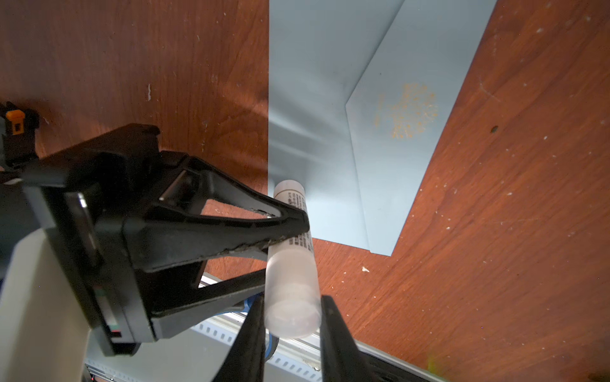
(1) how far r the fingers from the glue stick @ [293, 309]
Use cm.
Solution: about 1.1 cm
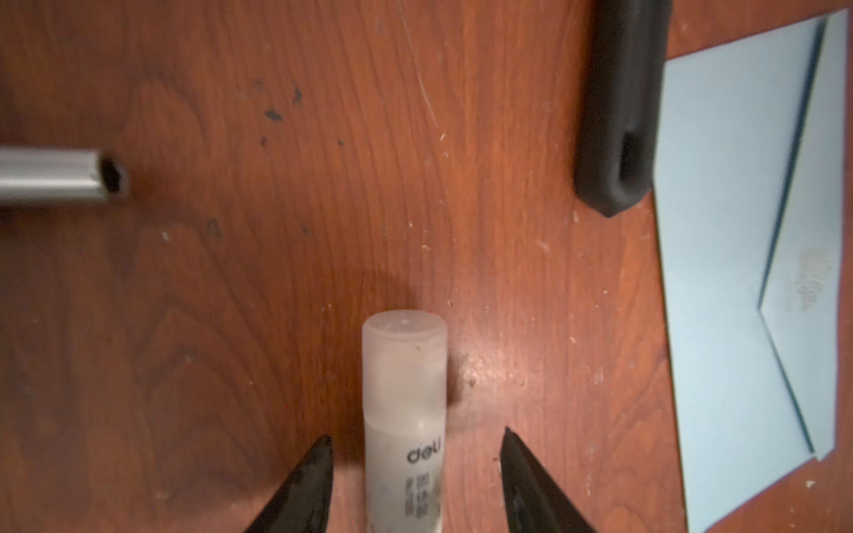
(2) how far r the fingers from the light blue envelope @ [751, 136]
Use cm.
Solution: about 18.8 cm
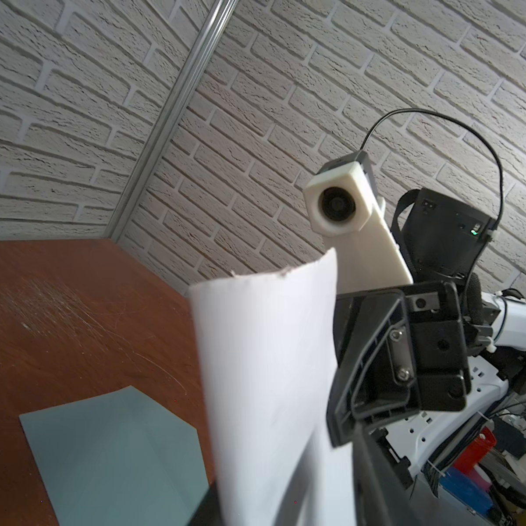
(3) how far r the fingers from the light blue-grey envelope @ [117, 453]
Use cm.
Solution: about 38.3 cm
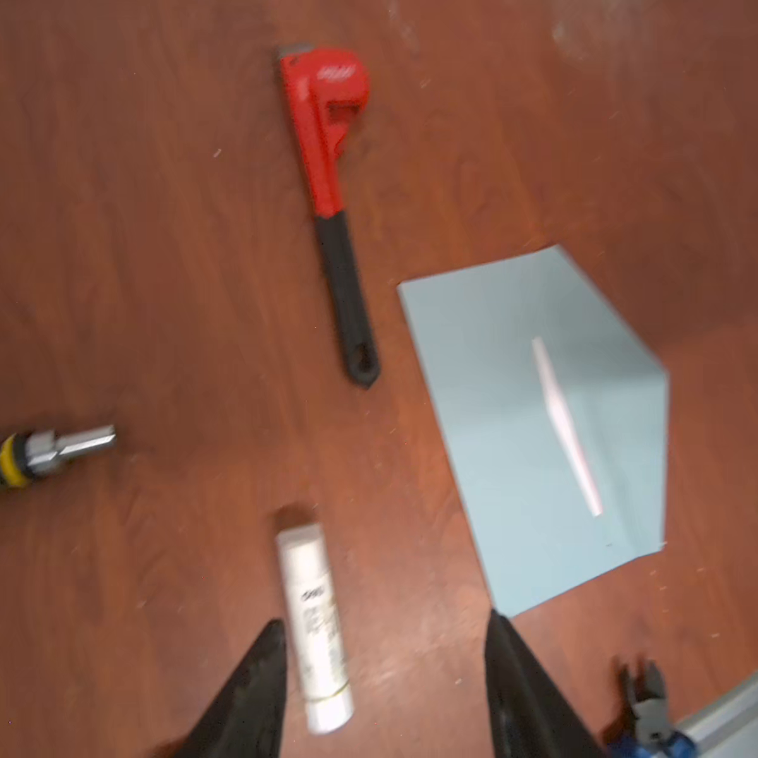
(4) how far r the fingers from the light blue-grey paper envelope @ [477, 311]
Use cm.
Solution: about 25.1 cm
